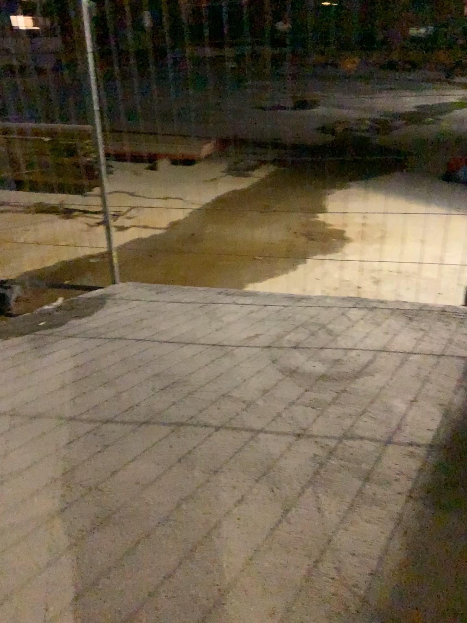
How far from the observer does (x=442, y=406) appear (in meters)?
2.07

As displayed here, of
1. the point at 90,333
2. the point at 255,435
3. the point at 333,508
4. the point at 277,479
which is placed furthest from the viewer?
the point at 90,333

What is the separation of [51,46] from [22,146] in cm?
68

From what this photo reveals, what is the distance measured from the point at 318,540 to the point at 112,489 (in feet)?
2.41

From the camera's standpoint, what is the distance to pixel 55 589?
4.94ft

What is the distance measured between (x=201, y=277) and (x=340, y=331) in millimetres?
1566

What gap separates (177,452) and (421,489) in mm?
869

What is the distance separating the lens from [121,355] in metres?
2.62

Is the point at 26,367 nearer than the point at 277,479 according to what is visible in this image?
No

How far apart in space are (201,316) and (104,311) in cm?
61

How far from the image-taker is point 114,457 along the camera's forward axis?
196cm

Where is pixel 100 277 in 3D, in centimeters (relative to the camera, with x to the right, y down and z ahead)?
(-98, -20, 383)

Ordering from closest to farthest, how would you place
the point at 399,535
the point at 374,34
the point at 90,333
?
the point at 399,535 → the point at 374,34 → the point at 90,333

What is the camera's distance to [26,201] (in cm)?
335

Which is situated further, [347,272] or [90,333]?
[347,272]

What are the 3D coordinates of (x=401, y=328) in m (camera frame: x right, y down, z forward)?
(0.86, 0.12, 2.63)

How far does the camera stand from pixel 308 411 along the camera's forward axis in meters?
2.12

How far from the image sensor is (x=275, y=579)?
57.9 inches

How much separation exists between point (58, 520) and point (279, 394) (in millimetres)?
994

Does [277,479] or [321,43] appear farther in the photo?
[321,43]

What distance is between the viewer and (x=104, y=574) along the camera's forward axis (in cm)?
153

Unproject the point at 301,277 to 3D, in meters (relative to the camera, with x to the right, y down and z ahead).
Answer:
(0.51, -0.20, 3.83)

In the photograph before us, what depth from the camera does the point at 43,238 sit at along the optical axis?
3416 mm
